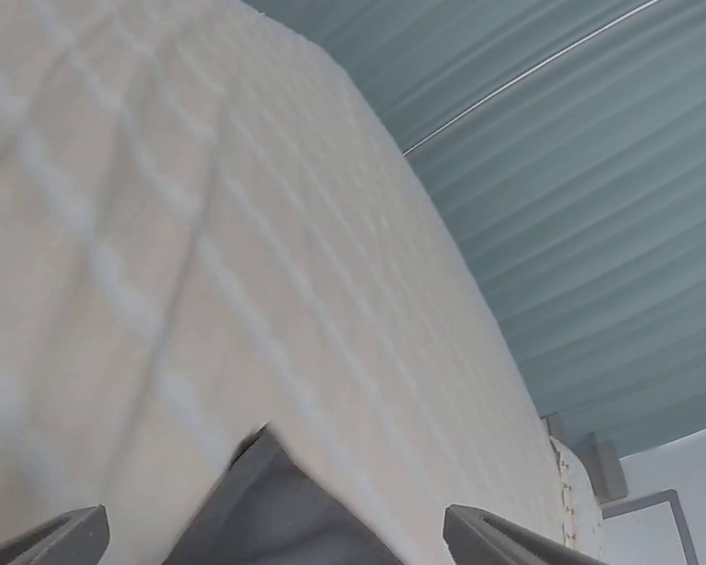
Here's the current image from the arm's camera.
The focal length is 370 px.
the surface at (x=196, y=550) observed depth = 12 centimeters
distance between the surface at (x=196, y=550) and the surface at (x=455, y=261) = 97 centimeters
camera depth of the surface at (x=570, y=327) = 145 centimeters
